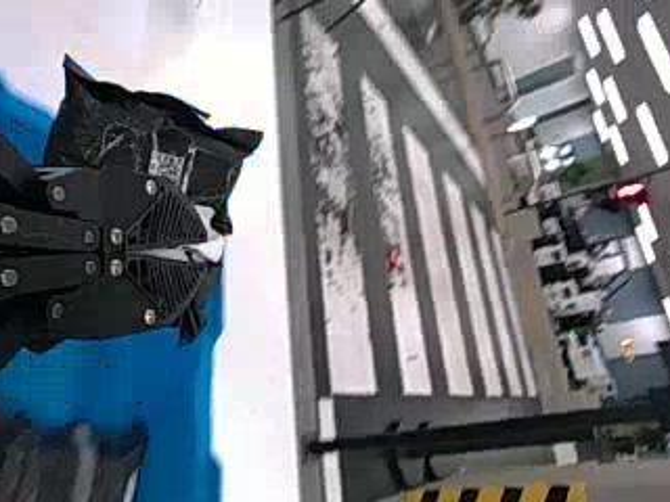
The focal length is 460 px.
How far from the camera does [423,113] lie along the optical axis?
15.746 feet

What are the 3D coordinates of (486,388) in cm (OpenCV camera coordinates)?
(131.8, 119.2, 390.4)

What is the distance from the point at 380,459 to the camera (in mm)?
2088

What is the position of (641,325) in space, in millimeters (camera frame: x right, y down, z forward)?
(4781, 1160, 6905)

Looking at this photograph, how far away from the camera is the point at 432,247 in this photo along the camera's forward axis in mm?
3699

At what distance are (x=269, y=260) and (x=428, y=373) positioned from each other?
256.8 cm

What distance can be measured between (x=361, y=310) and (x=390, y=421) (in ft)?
1.877

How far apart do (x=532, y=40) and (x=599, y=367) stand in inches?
207.04

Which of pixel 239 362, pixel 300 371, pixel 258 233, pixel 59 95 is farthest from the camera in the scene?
pixel 300 371

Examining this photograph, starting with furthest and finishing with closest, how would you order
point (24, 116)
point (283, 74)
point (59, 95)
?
1. point (283, 74)
2. point (59, 95)
3. point (24, 116)

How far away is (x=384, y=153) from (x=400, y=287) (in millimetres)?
1047

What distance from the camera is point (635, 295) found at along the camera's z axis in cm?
693.2

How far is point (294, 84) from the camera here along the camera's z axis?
241.4 cm

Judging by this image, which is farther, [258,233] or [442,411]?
[442,411]

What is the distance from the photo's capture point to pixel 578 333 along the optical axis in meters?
7.411

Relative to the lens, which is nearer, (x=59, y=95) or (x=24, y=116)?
(x=24, y=116)

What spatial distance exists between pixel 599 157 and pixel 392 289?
5843 mm

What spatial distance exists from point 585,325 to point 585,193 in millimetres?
2175

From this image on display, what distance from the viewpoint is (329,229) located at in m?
2.310

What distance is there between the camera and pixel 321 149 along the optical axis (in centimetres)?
246.9

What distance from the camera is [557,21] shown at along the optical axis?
654.2cm

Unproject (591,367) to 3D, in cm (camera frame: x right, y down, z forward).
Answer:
(418.7, 189.9, 726.8)

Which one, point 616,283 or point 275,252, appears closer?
point 275,252
